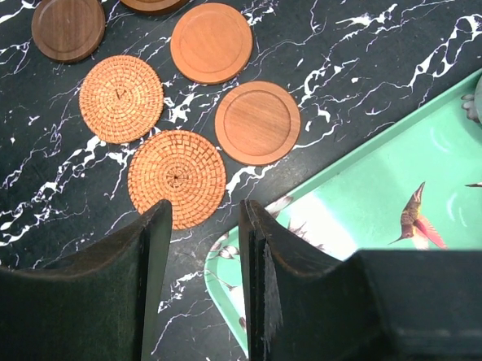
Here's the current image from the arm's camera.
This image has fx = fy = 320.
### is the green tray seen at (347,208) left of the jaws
Nope.

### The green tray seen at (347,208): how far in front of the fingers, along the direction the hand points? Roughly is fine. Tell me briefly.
About 9 cm, forward only.

